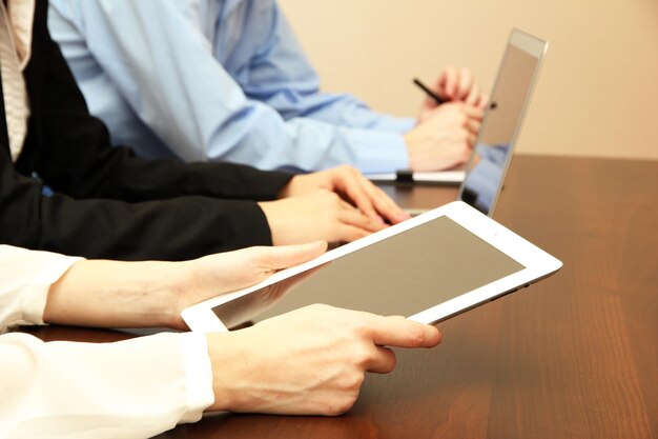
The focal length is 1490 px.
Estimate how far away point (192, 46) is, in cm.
172.6
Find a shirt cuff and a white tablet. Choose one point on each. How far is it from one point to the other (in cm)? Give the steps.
Shirt cuff: at (197, 376), depth ≈ 105.8 cm
White tablet: at (396, 274), depth ≈ 116.4 cm
Offset in the image plane ≈ 16.2 cm
Depth offset = 116.4 - 105.8 = 10.6 cm
Distance = √(offset in the image plane² + depth offset²) = √(16.2² + 10.6²) = 19.4 cm
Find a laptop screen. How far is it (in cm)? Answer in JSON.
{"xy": [501, 122], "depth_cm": 154.1}
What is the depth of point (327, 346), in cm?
107.6
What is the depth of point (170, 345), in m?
1.068
